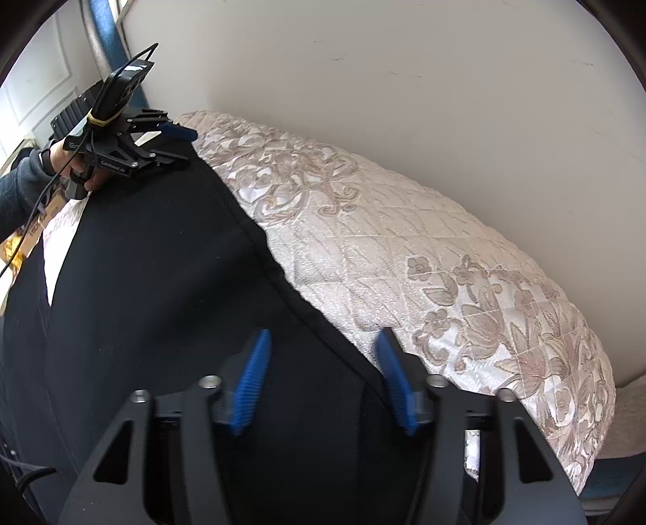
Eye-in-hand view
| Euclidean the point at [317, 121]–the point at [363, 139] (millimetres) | 80 |
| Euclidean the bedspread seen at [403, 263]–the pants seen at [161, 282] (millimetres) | 156 |
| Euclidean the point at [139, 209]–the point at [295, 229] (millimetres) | 155 |
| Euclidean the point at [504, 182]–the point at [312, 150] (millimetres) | 194 |
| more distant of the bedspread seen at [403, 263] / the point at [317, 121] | point at [317, 121] |
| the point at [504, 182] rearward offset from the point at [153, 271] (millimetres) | 39 |
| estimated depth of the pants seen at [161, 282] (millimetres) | 140 |
